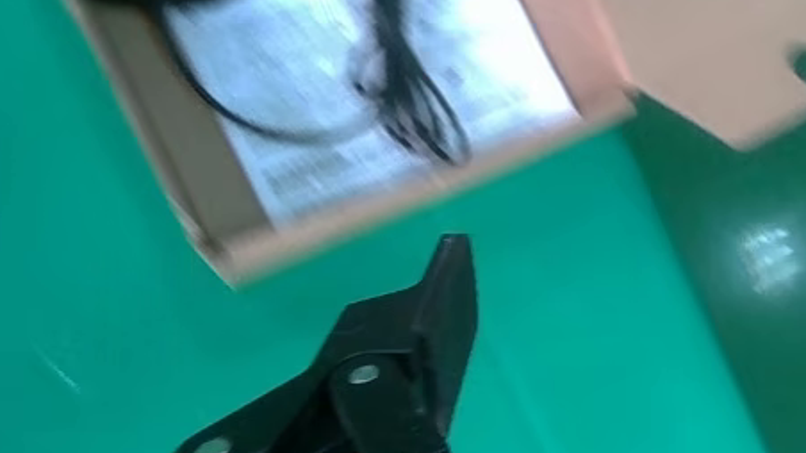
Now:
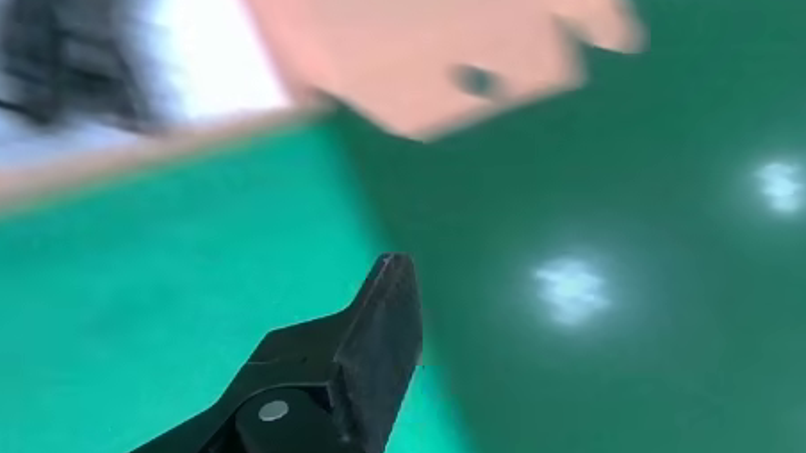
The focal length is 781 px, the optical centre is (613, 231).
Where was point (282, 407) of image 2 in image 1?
on the gripper
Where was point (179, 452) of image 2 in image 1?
on the gripper
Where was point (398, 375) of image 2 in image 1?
on the gripper
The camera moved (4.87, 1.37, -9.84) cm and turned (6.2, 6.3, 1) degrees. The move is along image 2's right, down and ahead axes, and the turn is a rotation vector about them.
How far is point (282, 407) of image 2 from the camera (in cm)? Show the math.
Match in image 1: it moves with the camera, so can't triangulate
Depth by eye ≈ 10.1 cm
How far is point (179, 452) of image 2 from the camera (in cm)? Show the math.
Match in image 1: it moves with the camera, so can't triangulate
Depth by eye ≈ 9.5 cm
